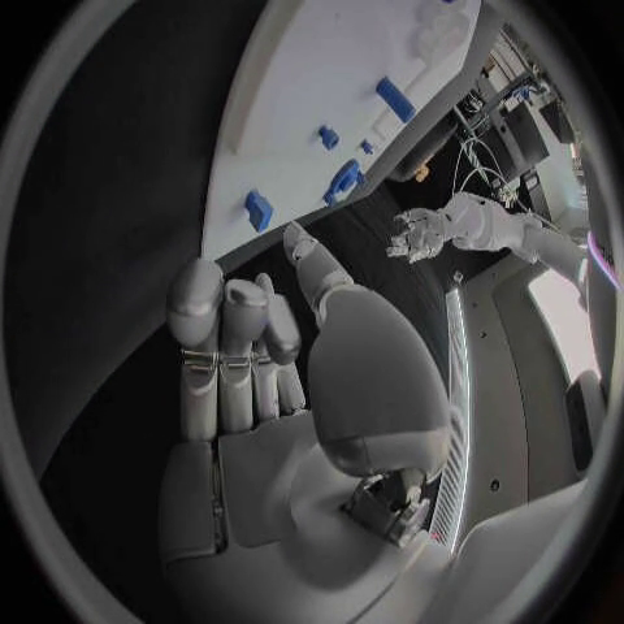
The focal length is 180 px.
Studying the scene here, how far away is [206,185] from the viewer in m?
0.099

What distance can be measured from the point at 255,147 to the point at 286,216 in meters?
0.161

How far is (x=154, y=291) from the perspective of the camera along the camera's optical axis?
0.125 metres

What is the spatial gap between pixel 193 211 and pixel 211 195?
0.019 metres

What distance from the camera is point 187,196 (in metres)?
0.093

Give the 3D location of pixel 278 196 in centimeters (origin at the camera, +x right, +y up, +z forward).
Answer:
(-3.2, 10.4, 18.0)

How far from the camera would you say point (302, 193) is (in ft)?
0.710

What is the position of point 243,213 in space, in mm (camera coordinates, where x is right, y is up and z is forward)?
(-62, 77, 155)

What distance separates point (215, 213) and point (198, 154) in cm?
4.8

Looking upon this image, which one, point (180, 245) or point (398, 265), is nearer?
point (180, 245)

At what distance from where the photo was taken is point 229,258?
8.24 inches

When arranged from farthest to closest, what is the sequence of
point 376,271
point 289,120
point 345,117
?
point 376,271
point 345,117
point 289,120

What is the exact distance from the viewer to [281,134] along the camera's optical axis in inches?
3.52

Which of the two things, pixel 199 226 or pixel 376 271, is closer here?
pixel 199 226

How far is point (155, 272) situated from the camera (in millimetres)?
112

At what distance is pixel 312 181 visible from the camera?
209 millimetres

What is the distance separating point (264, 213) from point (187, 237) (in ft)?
0.221

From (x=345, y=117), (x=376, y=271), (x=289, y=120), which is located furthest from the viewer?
(x=376, y=271)

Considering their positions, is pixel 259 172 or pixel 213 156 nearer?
pixel 213 156

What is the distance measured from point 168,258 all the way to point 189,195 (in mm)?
50

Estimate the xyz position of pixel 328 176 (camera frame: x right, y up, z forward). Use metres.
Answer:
(0.032, 0.163, 0.230)

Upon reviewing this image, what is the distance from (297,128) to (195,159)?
0.068 m

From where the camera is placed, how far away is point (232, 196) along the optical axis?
12.2 cm
